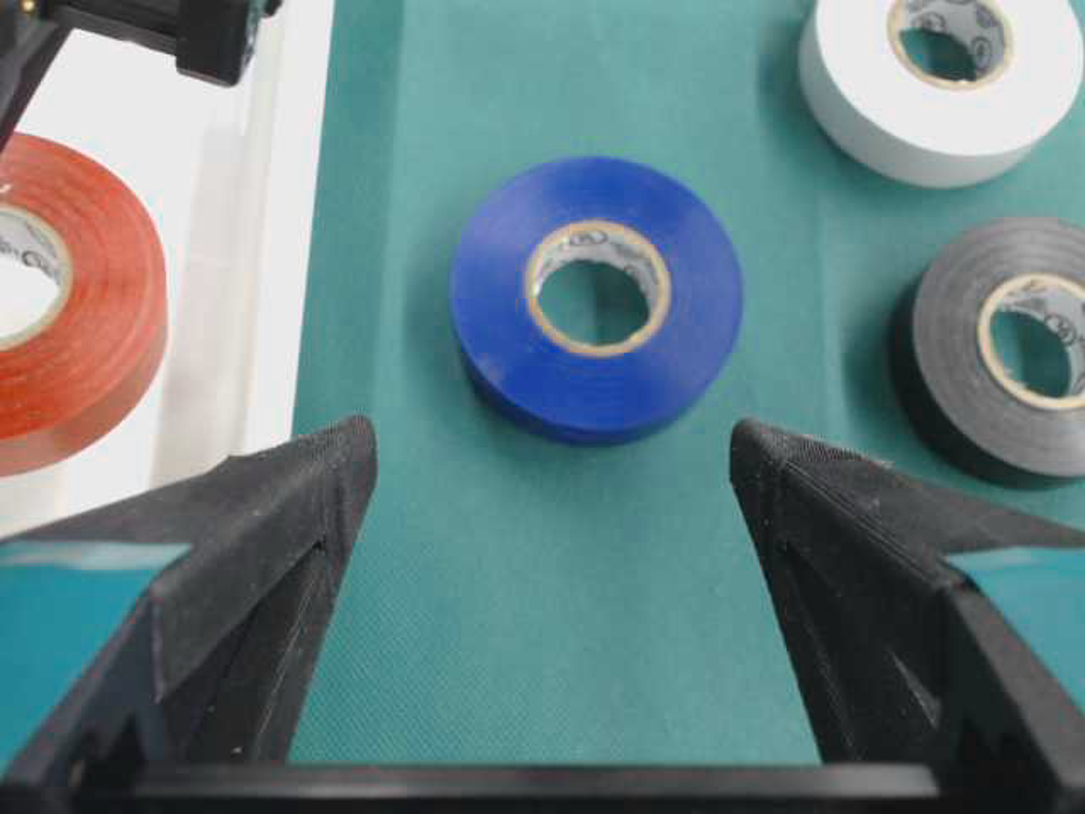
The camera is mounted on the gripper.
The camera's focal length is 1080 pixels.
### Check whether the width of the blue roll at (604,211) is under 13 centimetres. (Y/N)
Y

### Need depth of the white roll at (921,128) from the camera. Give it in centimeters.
28.8 centimetres

